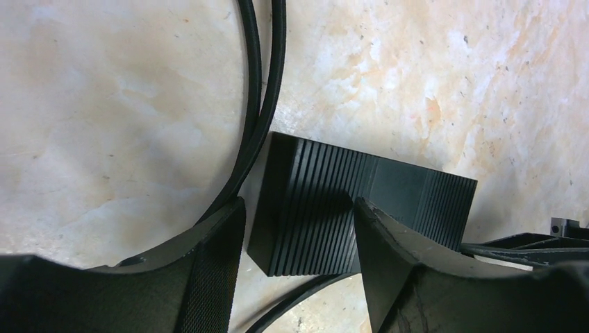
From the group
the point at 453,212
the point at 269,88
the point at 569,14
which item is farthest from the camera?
the point at 569,14

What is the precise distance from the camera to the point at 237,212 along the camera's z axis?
5.21 inches

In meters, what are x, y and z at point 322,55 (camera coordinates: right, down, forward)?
(0.012, -0.060, 0.161)

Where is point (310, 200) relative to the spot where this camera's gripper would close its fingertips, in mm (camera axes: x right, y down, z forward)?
(5, -3, -8)

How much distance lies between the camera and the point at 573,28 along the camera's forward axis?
0.272 meters

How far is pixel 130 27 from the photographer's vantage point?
0.119 m

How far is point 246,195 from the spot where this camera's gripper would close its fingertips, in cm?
2.8

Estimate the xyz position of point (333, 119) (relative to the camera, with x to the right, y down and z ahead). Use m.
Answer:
(0.019, -0.027, 0.171)

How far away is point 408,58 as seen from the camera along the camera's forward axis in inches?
7.42

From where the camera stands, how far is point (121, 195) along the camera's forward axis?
12.8 centimetres

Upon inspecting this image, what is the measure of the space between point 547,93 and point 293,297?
0.944ft

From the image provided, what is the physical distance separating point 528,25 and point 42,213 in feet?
1.113

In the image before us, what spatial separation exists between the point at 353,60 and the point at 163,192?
0.122 m

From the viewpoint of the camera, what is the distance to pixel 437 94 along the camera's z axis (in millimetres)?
206

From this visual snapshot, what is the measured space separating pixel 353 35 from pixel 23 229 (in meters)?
0.176

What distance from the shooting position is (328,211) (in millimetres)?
148

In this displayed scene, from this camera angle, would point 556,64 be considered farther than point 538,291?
Yes

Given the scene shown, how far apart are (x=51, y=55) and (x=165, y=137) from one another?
0.160 feet

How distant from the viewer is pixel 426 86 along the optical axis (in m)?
0.199

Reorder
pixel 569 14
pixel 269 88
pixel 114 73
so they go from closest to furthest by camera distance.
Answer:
pixel 114 73 < pixel 269 88 < pixel 569 14

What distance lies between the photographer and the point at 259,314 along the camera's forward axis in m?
0.170

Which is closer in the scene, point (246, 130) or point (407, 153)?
point (246, 130)

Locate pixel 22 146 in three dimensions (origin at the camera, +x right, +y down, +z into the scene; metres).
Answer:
(-0.103, -0.008, 0.110)

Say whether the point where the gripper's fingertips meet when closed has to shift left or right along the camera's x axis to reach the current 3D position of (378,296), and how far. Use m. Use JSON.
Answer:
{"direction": "right", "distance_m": 0.027}

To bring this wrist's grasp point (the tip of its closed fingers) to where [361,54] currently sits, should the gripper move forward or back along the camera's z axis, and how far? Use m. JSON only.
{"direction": "forward", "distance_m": 0.023}

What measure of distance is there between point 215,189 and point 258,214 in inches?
0.98
